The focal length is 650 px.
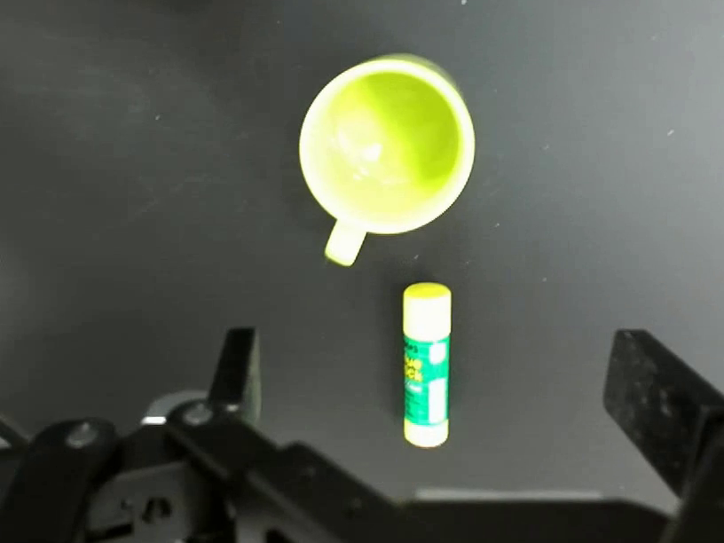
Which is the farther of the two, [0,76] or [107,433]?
[0,76]

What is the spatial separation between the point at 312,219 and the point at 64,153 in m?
0.182

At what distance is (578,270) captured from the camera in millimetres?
430

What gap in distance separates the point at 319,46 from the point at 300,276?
15.3 centimetres

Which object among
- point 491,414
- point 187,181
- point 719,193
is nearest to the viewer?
point 719,193

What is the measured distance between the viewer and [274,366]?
48.6 cm

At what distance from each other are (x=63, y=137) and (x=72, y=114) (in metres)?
0.018

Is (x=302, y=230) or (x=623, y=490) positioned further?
(x=623, y=490)

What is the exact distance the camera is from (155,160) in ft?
1.439

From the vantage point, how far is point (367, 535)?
0.079 metres

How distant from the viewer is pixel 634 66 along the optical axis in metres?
0.390

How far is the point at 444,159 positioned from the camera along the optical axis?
1.164ft

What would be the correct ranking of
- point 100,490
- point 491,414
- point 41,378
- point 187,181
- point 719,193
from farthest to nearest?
point 41,378, point 491,414, point 187,181, point 719,193, point 100,490

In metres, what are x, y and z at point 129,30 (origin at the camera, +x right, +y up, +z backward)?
(-0.149, 0.155, -0.410)

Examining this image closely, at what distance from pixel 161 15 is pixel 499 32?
0.209 metres

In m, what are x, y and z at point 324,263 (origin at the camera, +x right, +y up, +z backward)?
(-0.027, 0.006, -0.450)

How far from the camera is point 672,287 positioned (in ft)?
1.402

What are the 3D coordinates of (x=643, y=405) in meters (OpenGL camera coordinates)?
(0.062, -0.029, -0.148)

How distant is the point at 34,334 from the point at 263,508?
48.5 centimetres

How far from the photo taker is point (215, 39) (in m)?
0.408

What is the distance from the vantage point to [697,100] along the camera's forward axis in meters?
0.392

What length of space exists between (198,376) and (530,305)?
25.2 cm

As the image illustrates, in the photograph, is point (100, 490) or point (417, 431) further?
point (417, 431)
